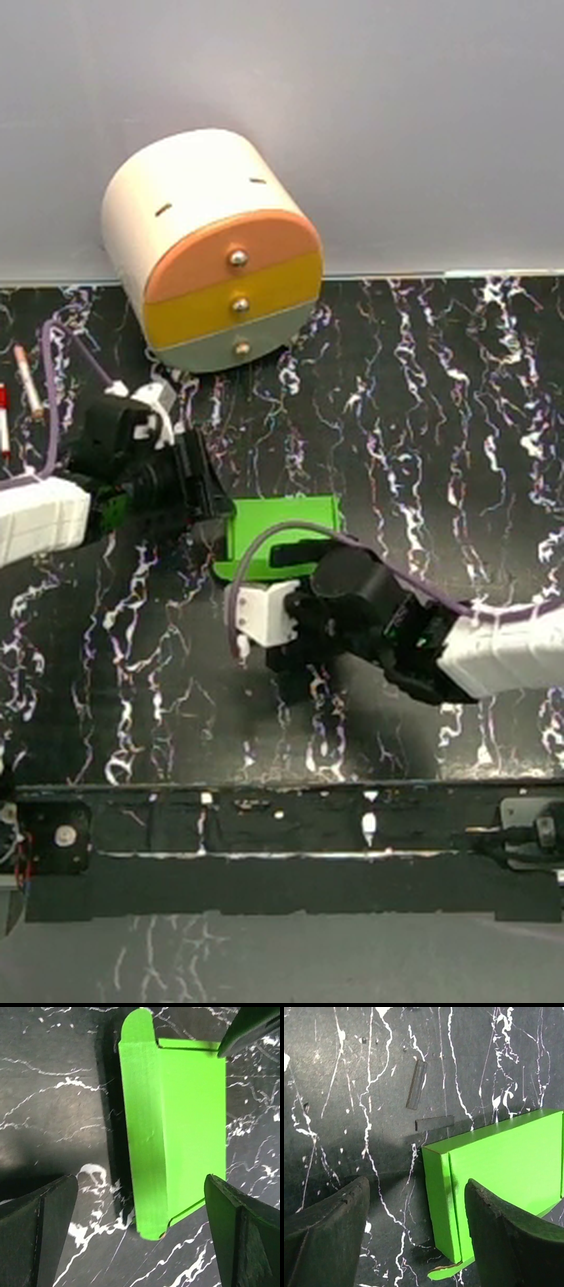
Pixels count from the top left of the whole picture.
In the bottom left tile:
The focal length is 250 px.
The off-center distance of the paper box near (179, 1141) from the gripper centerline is 27 millimeters right.
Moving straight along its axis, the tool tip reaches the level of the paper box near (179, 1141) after 33 millimeters.
